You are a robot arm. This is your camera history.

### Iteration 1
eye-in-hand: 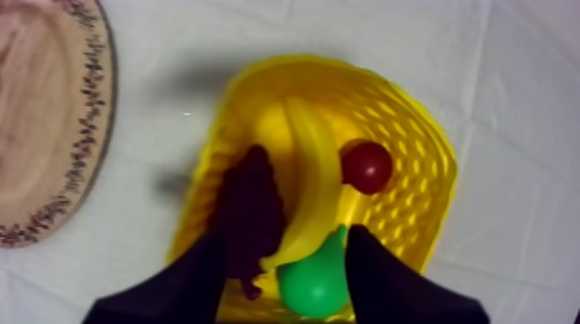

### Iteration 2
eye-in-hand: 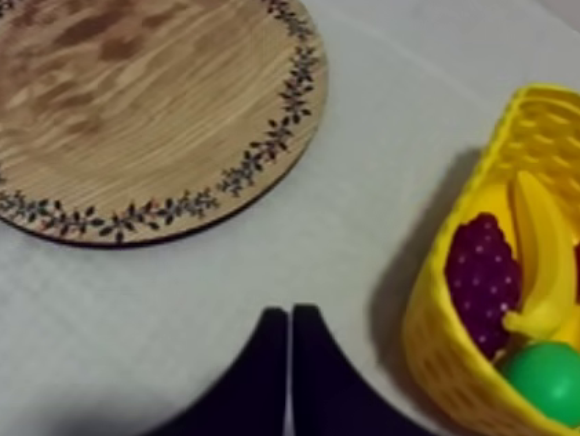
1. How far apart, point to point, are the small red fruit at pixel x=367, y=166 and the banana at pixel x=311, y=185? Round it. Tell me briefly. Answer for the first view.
Just about 5 cm.
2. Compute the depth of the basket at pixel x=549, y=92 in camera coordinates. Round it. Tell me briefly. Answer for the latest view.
Roughly 31 cm.
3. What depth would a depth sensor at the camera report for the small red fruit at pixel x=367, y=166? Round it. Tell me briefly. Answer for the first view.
28 cm, roughly.
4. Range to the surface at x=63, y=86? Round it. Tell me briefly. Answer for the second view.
It's roughly 36 cm from the lens.
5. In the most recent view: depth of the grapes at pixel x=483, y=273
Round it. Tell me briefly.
It's roughly 30 cm from the lens.
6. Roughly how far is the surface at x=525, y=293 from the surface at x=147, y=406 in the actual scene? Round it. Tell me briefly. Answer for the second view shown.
Close to 24 cm.
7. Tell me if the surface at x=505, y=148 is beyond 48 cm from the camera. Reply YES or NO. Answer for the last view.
NO.
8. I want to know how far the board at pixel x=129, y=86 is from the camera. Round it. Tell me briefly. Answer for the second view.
37 cm from the camera.
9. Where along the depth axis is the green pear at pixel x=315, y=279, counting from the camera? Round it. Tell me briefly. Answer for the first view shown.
The camera is 26 cm from the green pear at pixel x=315, y=279.
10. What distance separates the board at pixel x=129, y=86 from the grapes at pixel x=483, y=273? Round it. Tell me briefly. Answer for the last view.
roughly 27 cm
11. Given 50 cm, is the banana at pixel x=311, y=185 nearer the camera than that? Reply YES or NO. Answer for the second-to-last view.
YES.
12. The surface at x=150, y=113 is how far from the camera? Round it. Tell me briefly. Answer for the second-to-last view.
28 cm.
